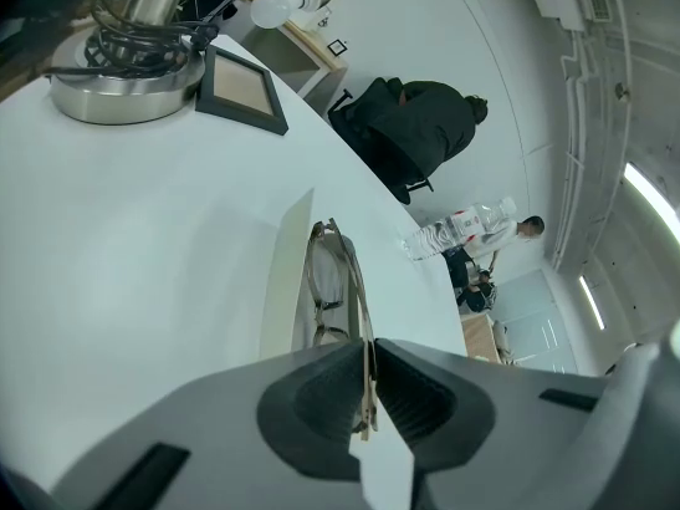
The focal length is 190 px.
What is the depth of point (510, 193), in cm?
257.4
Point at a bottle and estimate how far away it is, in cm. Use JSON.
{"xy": [474, 222], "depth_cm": 31.0}
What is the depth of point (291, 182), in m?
0.193
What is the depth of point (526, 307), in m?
3.535
